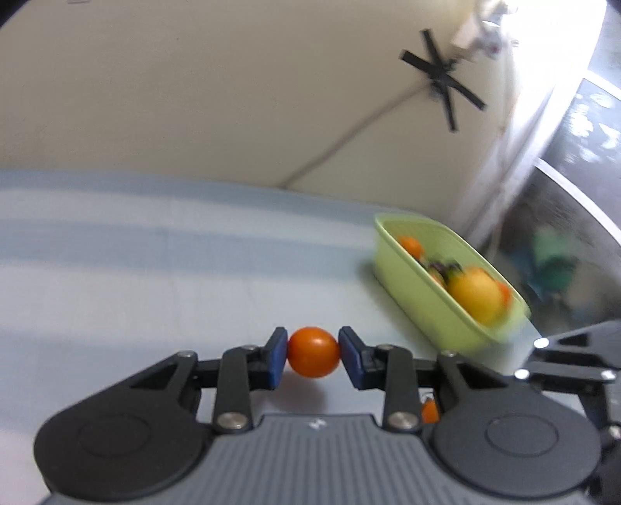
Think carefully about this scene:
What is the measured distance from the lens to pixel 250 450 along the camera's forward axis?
50mm

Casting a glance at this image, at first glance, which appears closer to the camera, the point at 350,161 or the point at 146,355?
the point at 146,355

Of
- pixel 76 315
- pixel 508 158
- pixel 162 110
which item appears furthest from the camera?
pixel 508 158

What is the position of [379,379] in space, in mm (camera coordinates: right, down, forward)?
(24, 42, 101)

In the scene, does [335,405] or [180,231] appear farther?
[180,231]

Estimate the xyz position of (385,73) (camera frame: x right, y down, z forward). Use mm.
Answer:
(101, -280, 343)

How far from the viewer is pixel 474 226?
62.7 centimetres

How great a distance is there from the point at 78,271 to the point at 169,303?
0.253ft

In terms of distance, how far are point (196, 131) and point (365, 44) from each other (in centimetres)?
25.3

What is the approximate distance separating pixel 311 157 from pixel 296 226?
0.14m

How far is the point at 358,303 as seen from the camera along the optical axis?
9.99 inches

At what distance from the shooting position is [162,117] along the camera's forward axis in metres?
0.28

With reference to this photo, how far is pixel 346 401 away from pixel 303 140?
33.8cm

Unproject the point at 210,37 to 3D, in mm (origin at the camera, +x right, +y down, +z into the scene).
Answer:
(-118, -261, 236)

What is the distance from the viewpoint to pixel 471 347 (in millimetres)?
226

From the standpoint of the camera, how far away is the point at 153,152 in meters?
0.30

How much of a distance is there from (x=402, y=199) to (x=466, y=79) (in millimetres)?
272

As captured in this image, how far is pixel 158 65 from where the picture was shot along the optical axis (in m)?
0.23

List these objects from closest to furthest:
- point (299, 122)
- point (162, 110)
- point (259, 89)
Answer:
point (162, 110) < point (259, 89) < point (299, 122)

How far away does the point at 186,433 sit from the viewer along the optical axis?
0.05 m

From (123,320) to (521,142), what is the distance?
75.1cm

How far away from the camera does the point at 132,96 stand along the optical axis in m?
0.24

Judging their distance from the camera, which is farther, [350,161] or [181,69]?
[350,161]
